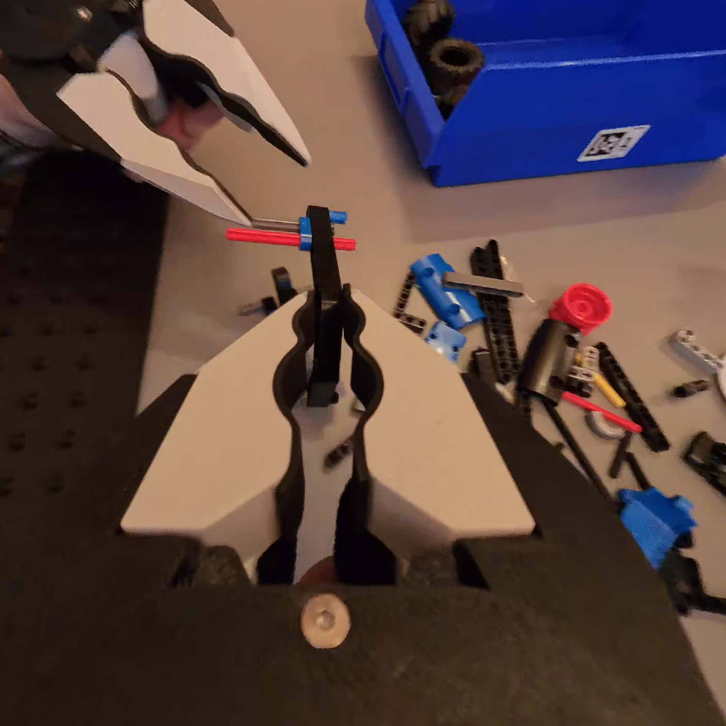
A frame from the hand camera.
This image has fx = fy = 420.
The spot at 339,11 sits 16 in from the camera.
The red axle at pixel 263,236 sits 6 in from the camera.
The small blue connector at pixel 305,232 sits 6 in from the camera.
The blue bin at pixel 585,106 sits 11 in from the camera.
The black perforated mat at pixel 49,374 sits 8 in from the camera.
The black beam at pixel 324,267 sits 6 in from the camera.
